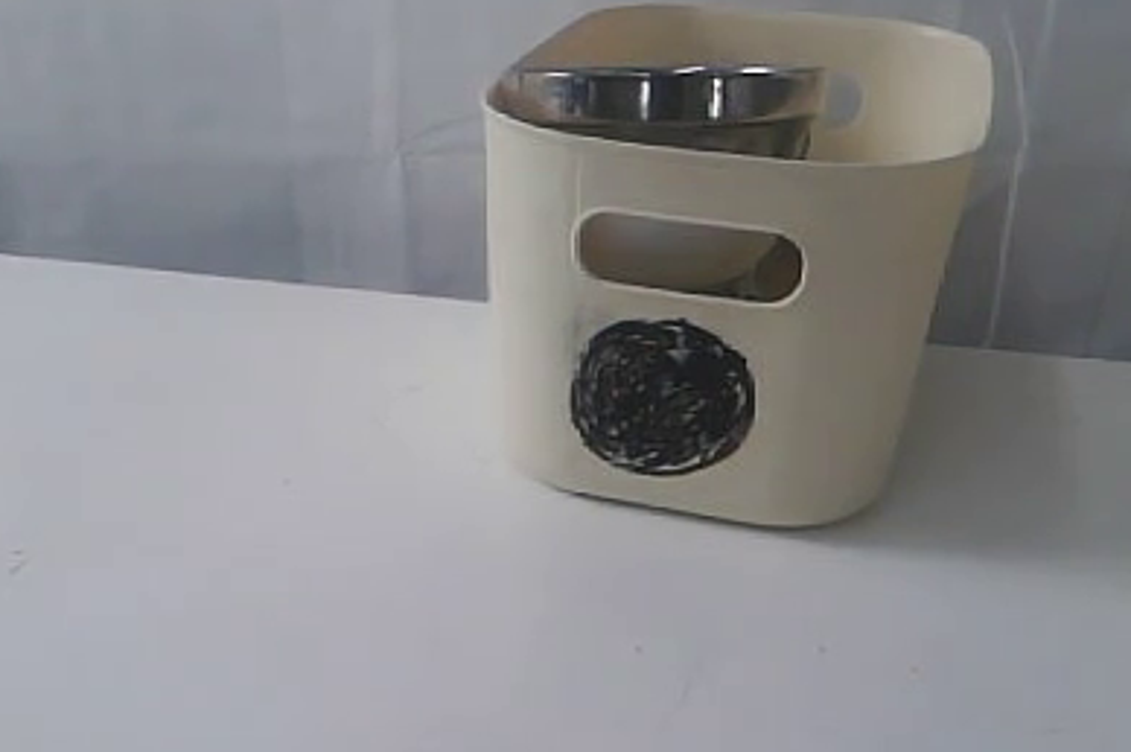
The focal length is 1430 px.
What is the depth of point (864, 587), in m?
0.555
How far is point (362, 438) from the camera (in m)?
0.659
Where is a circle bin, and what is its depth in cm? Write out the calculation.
Position in the image: (701, 394)
Edges: (489, 250), (940, 280)
Size in the image = √((940 - 489)² + (280 - 250)²) = 452 px
True size ≈ 18.1 cm
Distance from the camera = focal length · true size / size in the image = 1430 · 18.1 / 452 = 57.3 cm
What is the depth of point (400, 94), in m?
0.834
